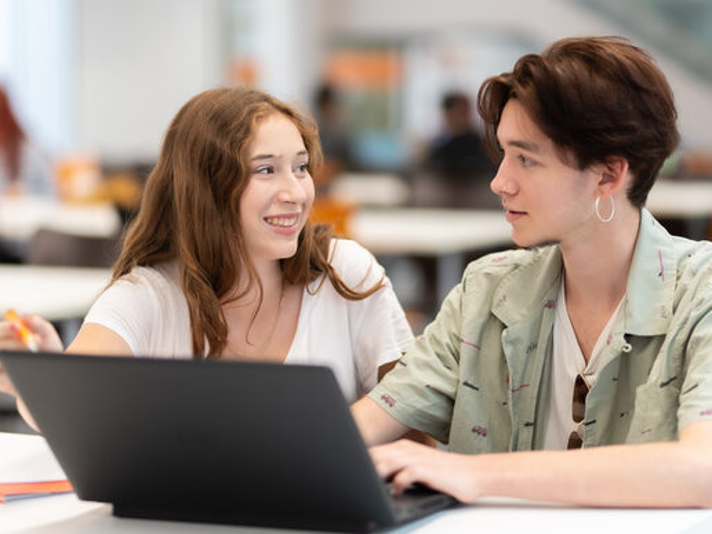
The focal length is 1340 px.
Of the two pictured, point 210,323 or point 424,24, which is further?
point 424,24

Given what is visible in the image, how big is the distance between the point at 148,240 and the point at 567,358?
2.40 feet

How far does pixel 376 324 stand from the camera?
7.48 ft

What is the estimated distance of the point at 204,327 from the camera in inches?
85.7

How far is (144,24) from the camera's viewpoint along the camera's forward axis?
1253 centimetres

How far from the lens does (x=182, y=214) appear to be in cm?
217

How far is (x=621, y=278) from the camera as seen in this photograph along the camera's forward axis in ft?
6.17

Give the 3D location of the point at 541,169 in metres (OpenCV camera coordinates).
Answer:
(0.25, -0.13, 1.81)

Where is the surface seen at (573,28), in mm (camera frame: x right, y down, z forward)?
(2252, -2474, 13890)

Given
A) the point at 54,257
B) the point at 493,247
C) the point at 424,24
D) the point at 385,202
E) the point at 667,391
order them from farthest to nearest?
the point at 424,24 → the point at 385,202 → the point at 493,247 → the point at 54,257 → the point at 667,391

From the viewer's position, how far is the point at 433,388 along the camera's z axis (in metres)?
1.95

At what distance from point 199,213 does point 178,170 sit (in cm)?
9

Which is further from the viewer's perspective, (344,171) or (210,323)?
(344,171)

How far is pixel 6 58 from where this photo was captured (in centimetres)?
1118

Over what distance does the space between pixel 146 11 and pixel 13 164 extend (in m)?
6.33

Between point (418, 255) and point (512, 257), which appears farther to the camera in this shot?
point (418, 255)

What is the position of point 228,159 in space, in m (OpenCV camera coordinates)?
(-0.20, -0.17, 2.11)

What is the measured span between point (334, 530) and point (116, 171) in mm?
7515

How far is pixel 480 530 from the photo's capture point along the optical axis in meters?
1.45

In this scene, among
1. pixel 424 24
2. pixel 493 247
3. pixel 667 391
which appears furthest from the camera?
pixel 424 24

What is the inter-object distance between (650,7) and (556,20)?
47.7 inches

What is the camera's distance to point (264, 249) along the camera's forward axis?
7.07 feet

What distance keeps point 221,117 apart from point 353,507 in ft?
2.97
